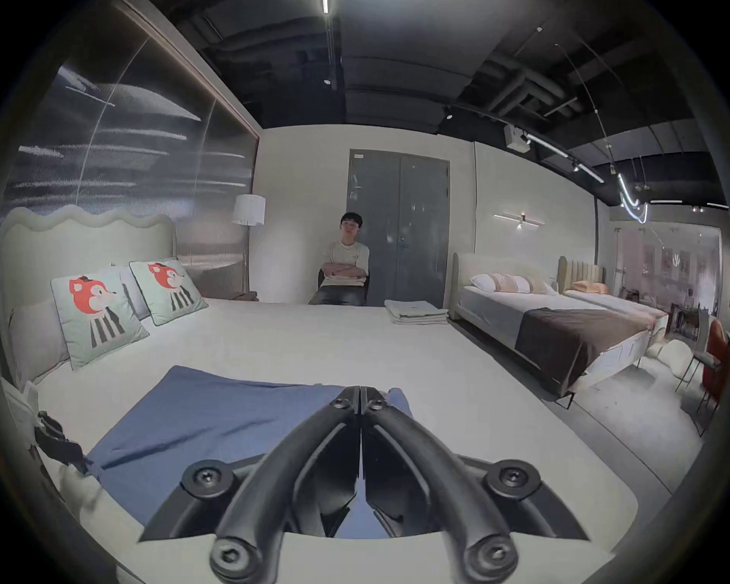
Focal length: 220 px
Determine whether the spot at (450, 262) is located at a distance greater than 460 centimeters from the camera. nope
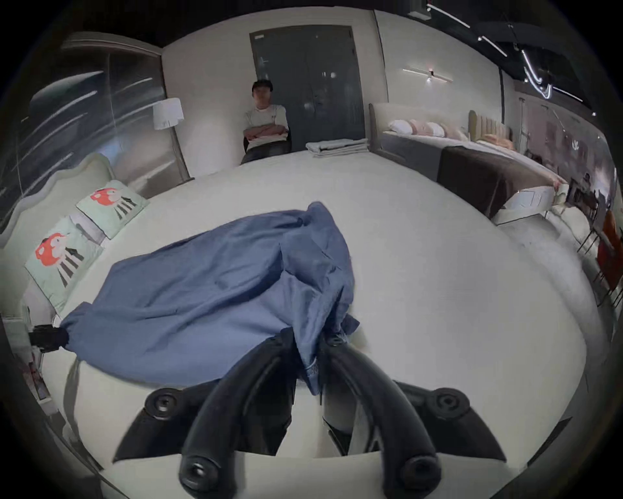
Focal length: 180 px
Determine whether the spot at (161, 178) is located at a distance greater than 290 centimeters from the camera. nope
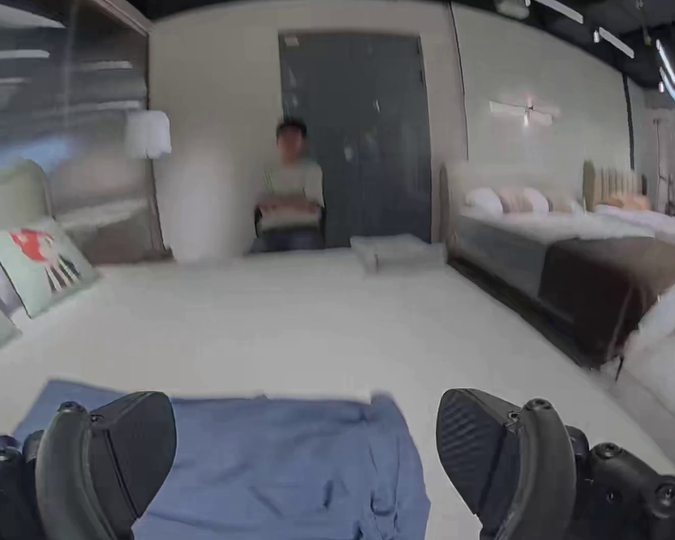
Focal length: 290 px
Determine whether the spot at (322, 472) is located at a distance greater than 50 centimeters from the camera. nope
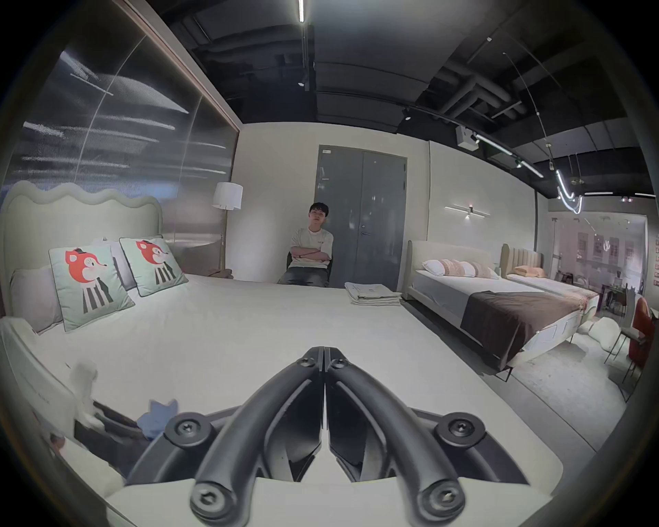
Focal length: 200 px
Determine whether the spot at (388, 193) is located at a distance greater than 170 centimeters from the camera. yep
